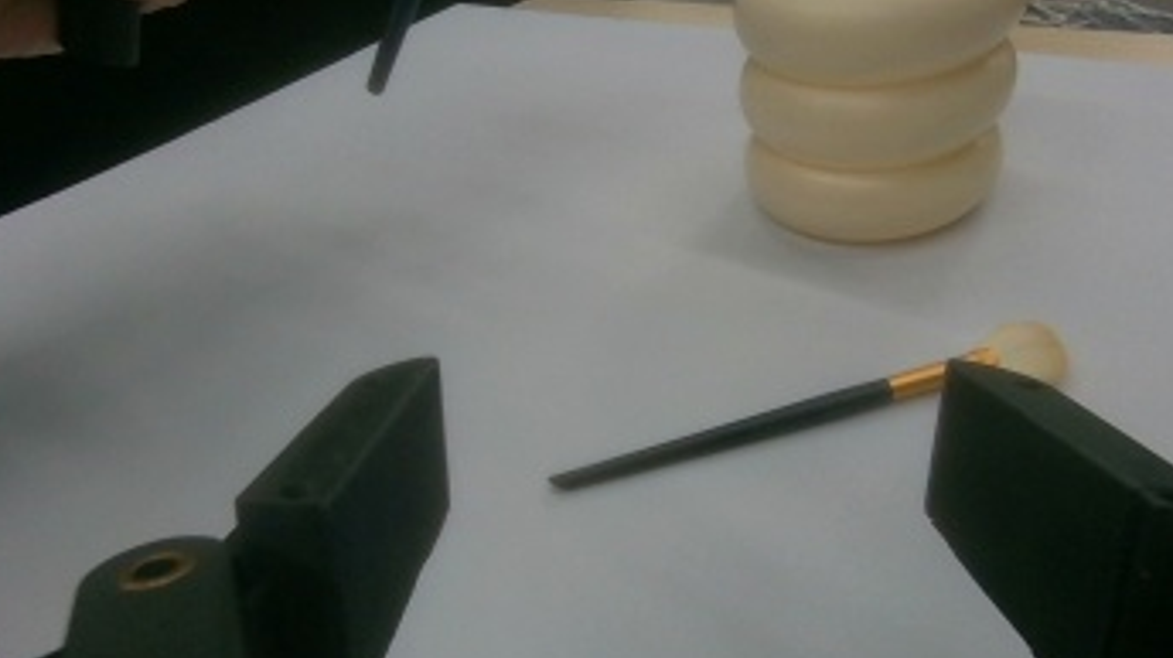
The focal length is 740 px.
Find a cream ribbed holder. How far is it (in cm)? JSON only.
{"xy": [874, 18], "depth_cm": 23.6}
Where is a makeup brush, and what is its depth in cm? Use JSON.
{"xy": [1024, 349], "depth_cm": 23.1}
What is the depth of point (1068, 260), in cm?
26.9
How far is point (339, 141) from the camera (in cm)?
47.6
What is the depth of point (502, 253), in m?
0.343
